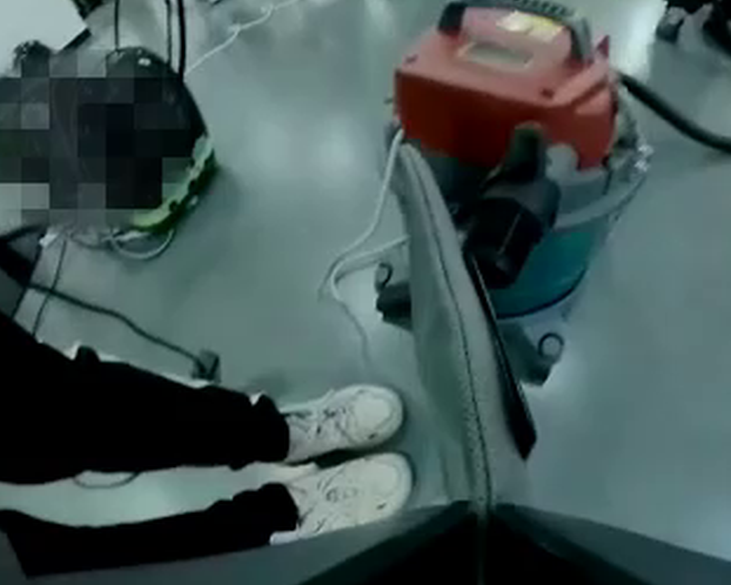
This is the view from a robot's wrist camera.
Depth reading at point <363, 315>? 65.5 cm
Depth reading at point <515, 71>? 23.9 cm
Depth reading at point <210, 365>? 69.7 cm
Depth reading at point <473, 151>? 27.5 cm
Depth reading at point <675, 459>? 38.7 cm
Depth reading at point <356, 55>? 109.4 cm
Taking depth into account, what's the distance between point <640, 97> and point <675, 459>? 73.8 cm
